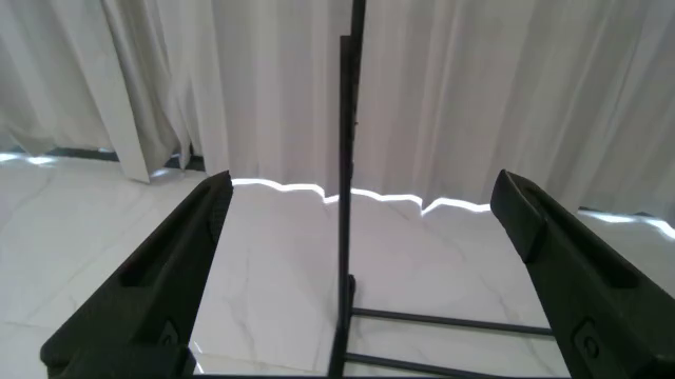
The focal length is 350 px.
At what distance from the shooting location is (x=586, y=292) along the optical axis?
0.466 ft

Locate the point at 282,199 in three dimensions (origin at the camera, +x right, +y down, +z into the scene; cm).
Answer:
(-23.4, 2.9, 146.4)

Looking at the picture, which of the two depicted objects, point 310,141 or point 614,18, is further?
point 310,141

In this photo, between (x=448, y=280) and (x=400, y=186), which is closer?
(x=448, y=280)

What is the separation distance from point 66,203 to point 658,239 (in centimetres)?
239.7

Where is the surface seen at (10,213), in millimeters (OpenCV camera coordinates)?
(-1279, 78, 1315)

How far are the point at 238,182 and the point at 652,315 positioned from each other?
58.44 inches

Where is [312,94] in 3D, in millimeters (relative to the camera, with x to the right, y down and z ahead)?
(-96, -393, 1356)

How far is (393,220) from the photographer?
1.39 metres

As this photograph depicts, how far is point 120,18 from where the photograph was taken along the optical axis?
1.25 m

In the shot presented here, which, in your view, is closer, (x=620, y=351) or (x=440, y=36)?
(x=620, y=351)

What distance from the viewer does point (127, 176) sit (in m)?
1.52

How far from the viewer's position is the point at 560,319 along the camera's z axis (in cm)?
15.8

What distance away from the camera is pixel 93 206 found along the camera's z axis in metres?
1.36

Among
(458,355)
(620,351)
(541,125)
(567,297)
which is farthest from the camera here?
(541,125)

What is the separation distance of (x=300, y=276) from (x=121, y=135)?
100.1 cm

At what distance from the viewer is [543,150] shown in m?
1.29

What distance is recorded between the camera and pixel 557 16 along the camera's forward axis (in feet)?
3.59

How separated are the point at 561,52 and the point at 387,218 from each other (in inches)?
33.10

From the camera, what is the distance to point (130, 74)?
1.35m

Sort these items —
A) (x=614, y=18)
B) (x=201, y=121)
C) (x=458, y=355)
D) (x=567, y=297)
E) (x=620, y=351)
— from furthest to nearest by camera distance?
1. (x=201, y=121)
2. (x=614, y=18)
3. (x=458, y=355)
4. (x=567, y=297)
5. (x=620, y=351)

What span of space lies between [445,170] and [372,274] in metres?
0.59

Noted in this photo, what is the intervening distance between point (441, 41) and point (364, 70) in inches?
11.19
